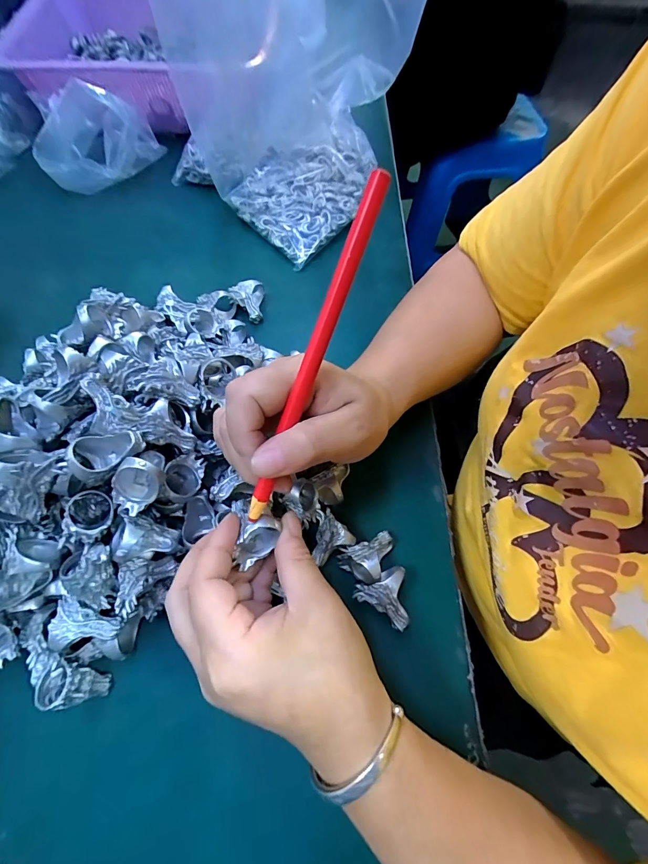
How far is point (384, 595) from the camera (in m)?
0.234
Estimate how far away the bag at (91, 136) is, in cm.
40.2
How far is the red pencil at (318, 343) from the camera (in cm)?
17.4
